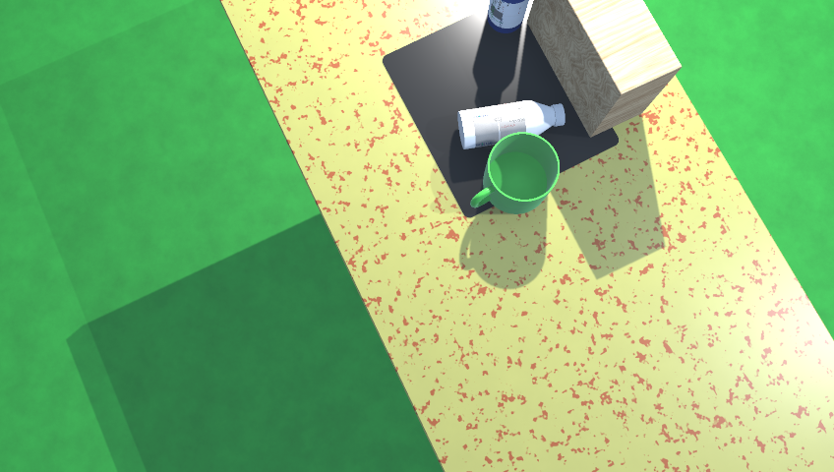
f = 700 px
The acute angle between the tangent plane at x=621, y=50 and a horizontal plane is 0°.
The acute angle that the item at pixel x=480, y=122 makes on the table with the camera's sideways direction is 9°.
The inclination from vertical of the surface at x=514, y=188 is 90°.
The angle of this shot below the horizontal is 79°.
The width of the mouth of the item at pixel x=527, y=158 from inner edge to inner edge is 3.5in.
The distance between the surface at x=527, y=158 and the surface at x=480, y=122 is 3.7in.
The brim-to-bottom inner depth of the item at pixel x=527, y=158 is 2.9in.
